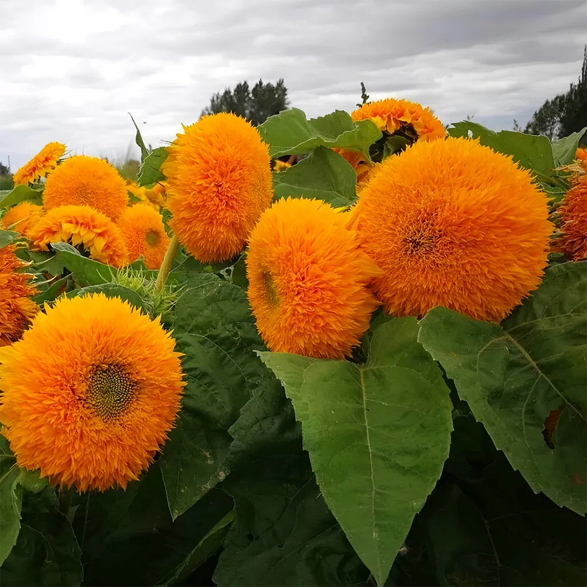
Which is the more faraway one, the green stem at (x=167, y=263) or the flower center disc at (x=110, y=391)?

The green stem

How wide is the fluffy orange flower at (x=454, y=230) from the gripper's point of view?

5.1 in

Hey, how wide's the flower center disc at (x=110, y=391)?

1.5 in

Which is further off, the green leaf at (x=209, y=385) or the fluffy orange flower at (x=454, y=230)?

The green leaf

